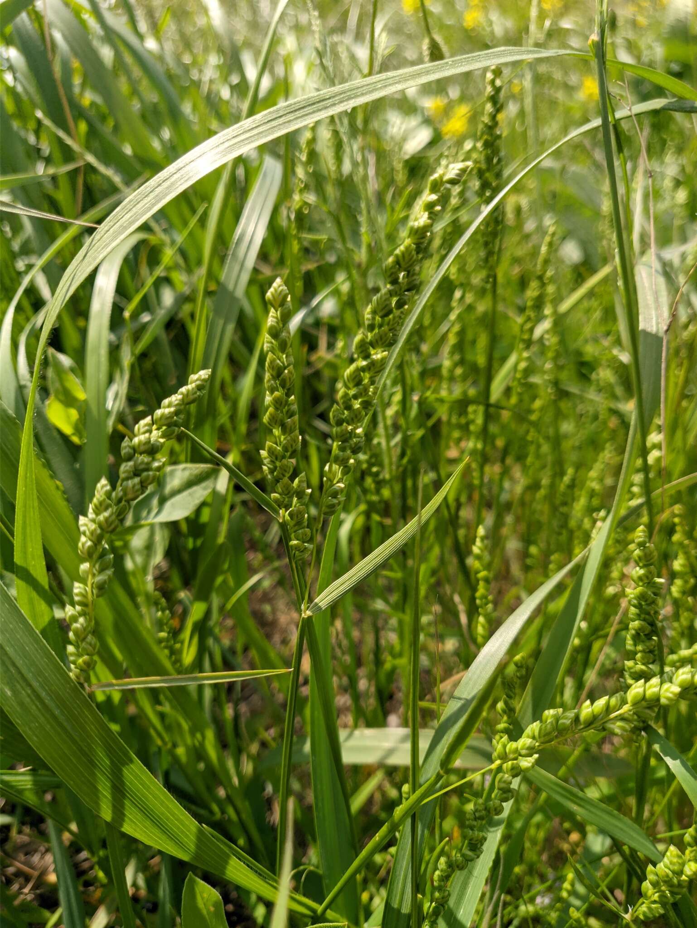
In this photo, of point [55, 106] and the thin grass stalk at [622, 248], the more distant one is point [55, 106].
The camera is separated from the slender flower stalk at [379, 341] by 0.124 m.
Going straight from the slender flower stalk at [379, 341] to the grass blade at [99, 365] covers 0.100 m.
The grass blade at [99, 365] has a depth from the camera of 0.200 m.
